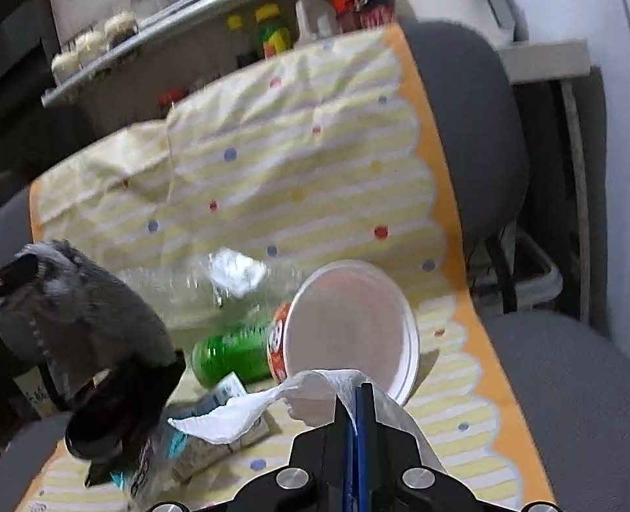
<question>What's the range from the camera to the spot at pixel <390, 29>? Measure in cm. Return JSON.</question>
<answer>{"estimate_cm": 41.7}</answer>
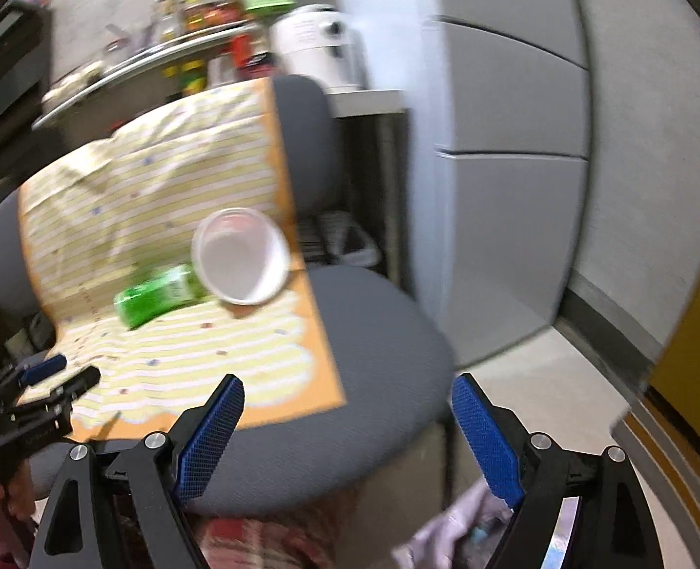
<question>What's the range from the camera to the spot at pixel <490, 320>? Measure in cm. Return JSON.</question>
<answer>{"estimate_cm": 75.5}</answer>
